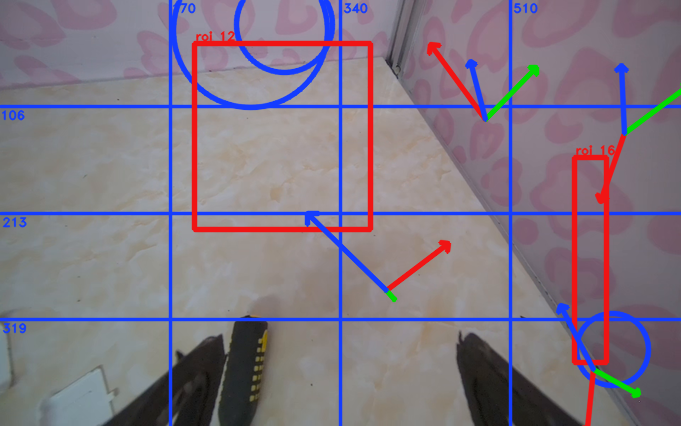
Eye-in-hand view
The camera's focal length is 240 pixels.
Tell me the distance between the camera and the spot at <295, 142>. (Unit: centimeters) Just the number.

32.1

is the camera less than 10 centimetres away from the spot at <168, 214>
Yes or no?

no

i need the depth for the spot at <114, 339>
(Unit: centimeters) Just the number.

19.4

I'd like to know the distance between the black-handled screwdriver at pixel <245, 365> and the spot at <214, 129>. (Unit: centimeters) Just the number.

27.2

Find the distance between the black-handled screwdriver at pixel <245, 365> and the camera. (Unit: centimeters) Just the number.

17.8

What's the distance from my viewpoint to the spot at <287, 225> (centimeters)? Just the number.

26.0

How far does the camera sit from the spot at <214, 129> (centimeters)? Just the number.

31.9

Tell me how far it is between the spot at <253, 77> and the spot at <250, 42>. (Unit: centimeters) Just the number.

6.5

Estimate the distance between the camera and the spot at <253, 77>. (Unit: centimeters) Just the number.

38.2

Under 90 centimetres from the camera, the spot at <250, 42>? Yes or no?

yes

